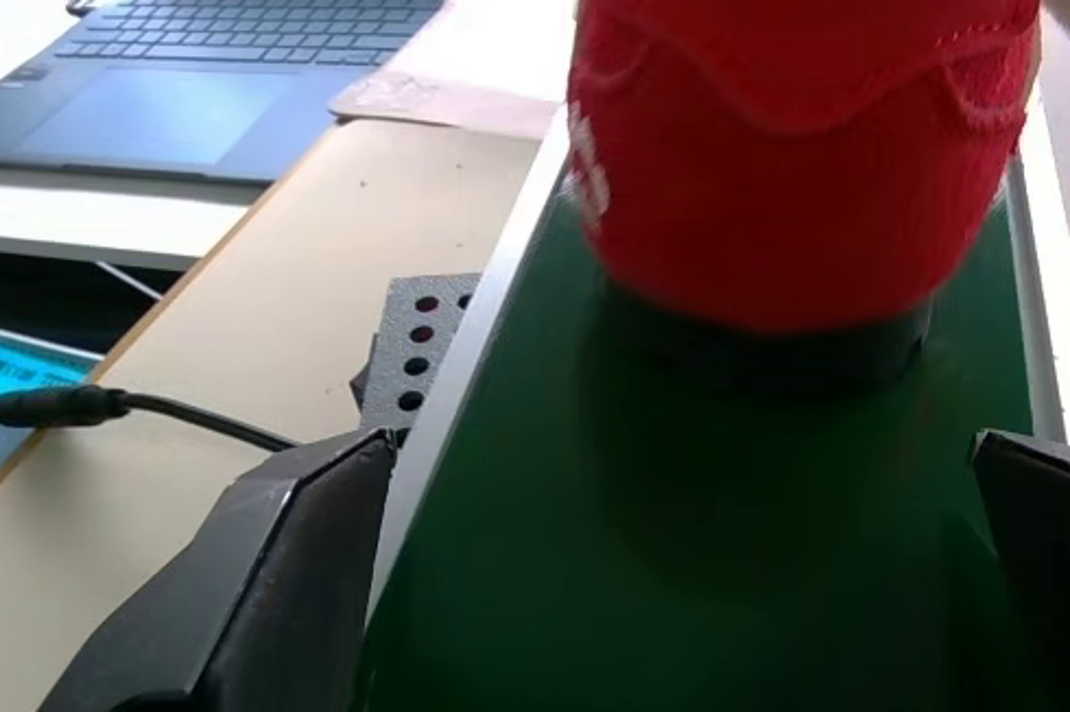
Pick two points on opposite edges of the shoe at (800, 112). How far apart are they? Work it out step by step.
Physical size ≈ 5.8 cm
Edge pixels: (571, 112), (1025, 112)
Size in pixels = 1025 - 571 = 454 px
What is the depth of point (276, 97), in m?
0.528
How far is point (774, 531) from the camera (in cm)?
11.0
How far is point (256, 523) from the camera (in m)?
0.073
